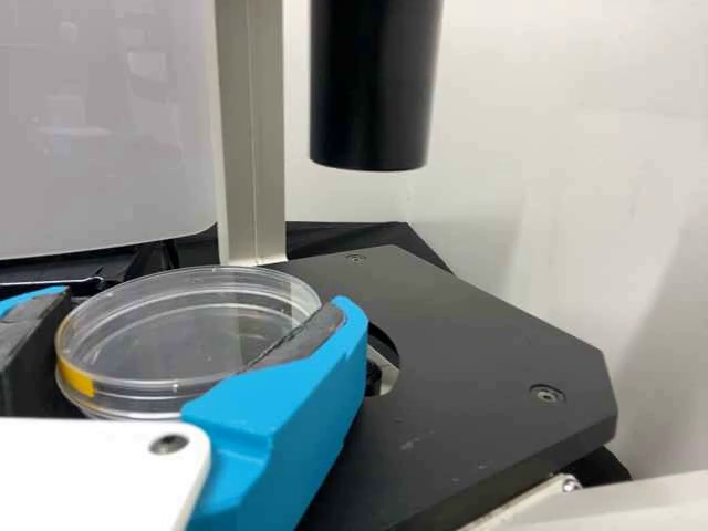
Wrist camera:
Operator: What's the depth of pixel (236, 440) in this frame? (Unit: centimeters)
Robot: 7.1 cm or so.
